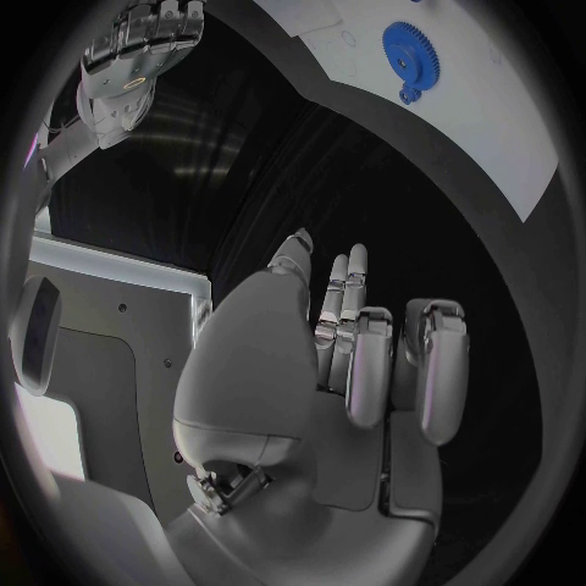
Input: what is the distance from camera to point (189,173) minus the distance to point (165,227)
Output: approximately -11.5 inches
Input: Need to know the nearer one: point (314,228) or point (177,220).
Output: point (314,228)
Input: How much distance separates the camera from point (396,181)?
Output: approximately 14.4 inches
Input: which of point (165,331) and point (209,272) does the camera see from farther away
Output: point (209,272)
